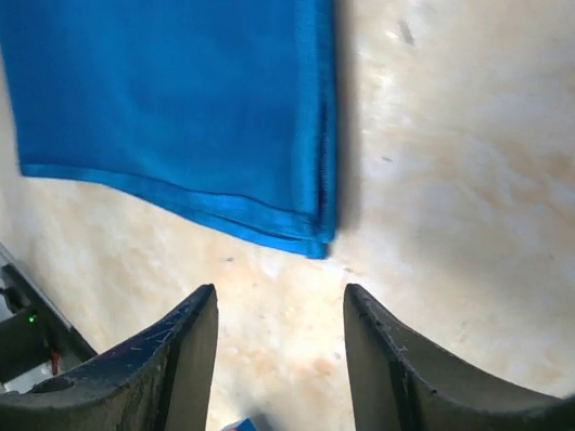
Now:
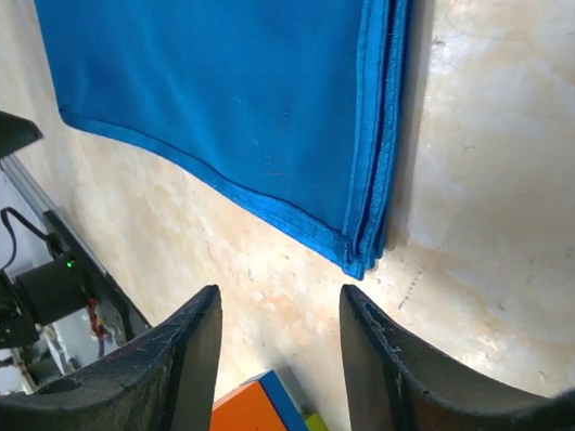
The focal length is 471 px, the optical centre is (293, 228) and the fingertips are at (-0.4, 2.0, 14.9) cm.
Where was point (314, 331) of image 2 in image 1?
[286, 382]
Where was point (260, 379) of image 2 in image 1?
[237, 427]
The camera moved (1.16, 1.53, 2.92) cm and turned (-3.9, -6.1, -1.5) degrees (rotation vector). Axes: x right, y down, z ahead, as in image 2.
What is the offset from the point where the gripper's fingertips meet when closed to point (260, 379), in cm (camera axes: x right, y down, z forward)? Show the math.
In image 1: (237, 427)
Lens distortion: small
Corrected for the turn = (237, 427) rotated by (3.9, 6.1, 1.5) degrees = (284, 388)
Parallax in x = 284 - 260 = 24 px
Pixels from centre = 284 - 293 = -9 px
Depth = (focal length · move right - pixels from centre · move ahead) / parallax = (471 · 1.16 - (-9) · 2.92) / 24 = (546.36 - (-26.28)) / 24 = 572.64 / 24 = 23.9 cm
Right of the camera = (x - centre x) · depth / focal length = (260 - 293) · 23.9 / 471 = -1.7 cm
Down from the camera = (y - centre y) · depth / focal length = (379 - 228) · 23.9 / 471 = 7.7 cm
Offset = (right, down, depth) - fingertips = (-1.7, 7.7, 23.9) - (-0.4, 2.0, 14.9) = (-1.3, 5.7, 9.0) cm
Between the fingers? no
